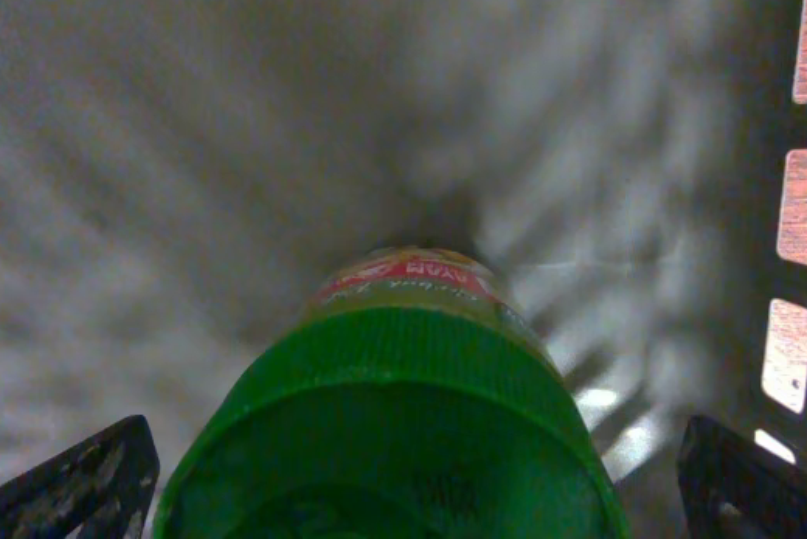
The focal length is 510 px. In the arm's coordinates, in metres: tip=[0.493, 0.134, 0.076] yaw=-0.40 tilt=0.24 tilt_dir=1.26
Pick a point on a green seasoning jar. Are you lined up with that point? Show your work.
Green seasoning jar: pixel (393, 431)
Going straight down, the gripper lands at: (427, 342)
Offset right in the picture ≈ -0.003 m
Offset up in the picture ≈ 0.017 m, after correcting for the viewing angle (in raw pixels, the point is below the landing spot)
Picture right, in the arm's axes = (cos(yaw), sin(yaw)) = (cos(-0.40), sin(-0.40)) = (0.921, -0.389)
Picture up, in the arm's axes = (-sin(yaw), cos(yaw)) = (0.389, 0.921)
Move = offset right · picture right + offset up · picture up = -0.003 · (0.921, -0.389) + 0.017 · (0.389, 0.921) = (0.004, 0.017) m
Goal = tip + move = (0.493, 0.134) + (0.004, 0.017) = (0.497, 0.151) m
Length of the move = √(0.004² + 0.017²) = 0.017 m
Lined up (within 0.02 m)? 0.017 < 0.02, so yes
